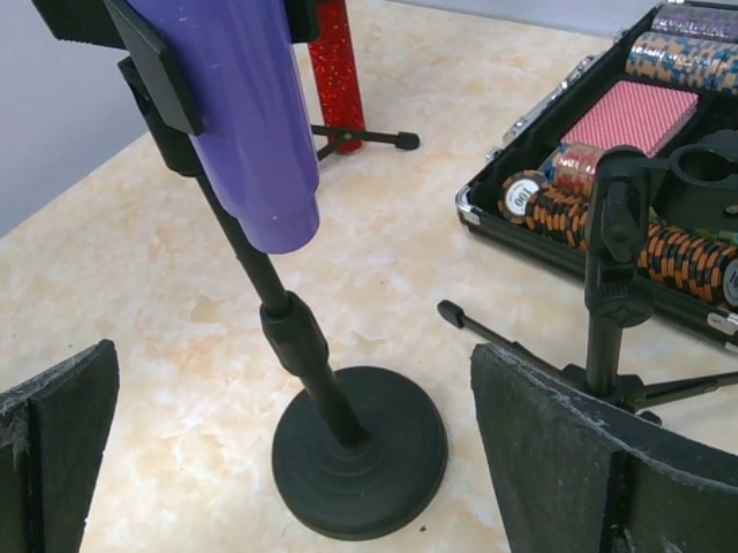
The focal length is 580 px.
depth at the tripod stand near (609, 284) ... 22 centimetres.
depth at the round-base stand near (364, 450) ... 35 centimetres.
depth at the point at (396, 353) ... 41 centimetres.
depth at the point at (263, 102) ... 13 centimetres.
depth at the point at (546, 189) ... 43 centimetres.
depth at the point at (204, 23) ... 12 centimetres.
